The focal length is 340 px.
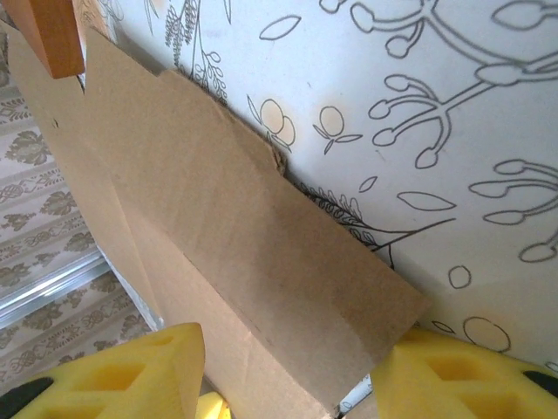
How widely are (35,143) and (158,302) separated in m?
0.316

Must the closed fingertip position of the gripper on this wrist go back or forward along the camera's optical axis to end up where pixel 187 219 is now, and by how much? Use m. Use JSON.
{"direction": "forward", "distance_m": 0.029}

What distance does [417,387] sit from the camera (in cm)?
6.2

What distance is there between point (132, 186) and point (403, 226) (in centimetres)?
11.6

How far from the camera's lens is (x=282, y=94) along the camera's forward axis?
3.20 inches

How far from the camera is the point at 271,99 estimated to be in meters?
0.085

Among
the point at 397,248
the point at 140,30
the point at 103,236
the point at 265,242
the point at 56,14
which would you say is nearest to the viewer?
the point at 397,248

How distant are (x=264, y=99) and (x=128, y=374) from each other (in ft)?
0.234

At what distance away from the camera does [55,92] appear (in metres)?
0.285

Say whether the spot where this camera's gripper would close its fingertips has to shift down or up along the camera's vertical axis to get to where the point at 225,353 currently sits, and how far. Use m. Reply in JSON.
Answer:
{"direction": "down", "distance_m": 0.073}

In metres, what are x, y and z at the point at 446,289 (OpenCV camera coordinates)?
(0.035, 0.017, 0.071)

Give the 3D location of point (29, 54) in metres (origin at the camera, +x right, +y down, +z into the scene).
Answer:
(-0.227, -0.139, 0.302)

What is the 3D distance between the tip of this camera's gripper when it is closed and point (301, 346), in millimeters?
8

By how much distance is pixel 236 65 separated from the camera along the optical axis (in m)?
0.089

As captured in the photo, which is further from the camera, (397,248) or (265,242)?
(265,242)

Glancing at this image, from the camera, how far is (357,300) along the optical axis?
0.083 metres

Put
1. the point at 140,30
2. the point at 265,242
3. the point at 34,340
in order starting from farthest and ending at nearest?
the point at 34,340 > the point at 140,30 > the point at 265,242

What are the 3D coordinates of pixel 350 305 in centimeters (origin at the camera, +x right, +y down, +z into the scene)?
(1.7, 2.4, 8.4)

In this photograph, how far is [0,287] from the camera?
65.8 centimetres

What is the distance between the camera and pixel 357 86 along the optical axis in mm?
65

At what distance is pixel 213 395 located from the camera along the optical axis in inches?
13.51

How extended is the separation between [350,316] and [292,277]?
19mm

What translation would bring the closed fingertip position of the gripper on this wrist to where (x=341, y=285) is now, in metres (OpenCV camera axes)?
(0.014, -0.017, -0.008)

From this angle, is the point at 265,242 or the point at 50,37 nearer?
the point at 265,242

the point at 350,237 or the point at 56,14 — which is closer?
the point at 350,237

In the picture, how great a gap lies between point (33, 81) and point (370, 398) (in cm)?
40.0

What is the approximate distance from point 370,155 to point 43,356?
83.3 cm
